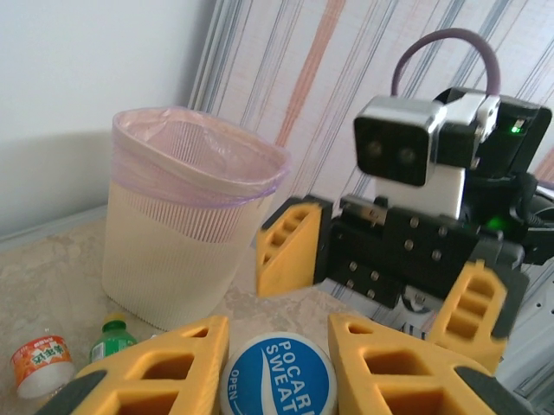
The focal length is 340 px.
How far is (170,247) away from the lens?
0.470m

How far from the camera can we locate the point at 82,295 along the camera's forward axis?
556 millimetres

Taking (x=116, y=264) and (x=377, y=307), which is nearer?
(x=116, y=264)

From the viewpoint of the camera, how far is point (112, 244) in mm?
517

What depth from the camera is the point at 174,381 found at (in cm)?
6.0

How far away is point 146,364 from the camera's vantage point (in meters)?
0.069

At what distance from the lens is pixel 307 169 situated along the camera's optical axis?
2.743 feet

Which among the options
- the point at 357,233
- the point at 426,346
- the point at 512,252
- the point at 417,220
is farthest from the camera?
the point at 357,233

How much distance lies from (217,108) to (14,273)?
0.577 meters

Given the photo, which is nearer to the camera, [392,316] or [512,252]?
[512,252]

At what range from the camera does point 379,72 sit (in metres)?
0.717

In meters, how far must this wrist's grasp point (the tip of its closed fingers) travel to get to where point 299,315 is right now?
0.651

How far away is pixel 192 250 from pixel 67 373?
0.676 feet

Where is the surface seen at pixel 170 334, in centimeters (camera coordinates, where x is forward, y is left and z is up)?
(8.0, 2.4, -3.1)

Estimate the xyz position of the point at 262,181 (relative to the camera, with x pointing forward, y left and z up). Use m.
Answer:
(0.450, 0.014, 0.032)

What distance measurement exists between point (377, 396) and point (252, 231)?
490 mm

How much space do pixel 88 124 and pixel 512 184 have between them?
0.761m

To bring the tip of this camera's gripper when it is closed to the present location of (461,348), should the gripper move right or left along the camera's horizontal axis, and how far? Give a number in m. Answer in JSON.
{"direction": "right", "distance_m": 0.073}

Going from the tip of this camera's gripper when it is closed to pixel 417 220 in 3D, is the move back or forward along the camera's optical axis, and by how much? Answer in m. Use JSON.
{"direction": "forward", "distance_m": 0.101}

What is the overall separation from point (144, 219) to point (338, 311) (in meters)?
0.498

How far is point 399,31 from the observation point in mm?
684

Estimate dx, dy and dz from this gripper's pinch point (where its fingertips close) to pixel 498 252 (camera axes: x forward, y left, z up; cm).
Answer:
(6.9, -10.8, 1.1)

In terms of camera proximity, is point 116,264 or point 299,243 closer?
point 299,243

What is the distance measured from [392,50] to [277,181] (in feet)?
1.410

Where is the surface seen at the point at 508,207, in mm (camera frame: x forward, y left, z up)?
(244, -172, -2)

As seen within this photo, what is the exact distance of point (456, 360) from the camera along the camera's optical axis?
0.064 metres

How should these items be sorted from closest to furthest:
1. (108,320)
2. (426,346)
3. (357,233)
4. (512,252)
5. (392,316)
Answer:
1. (426,346)
2. (512,252)
3. (357,233)
4. (108,320)
5. (392,316)
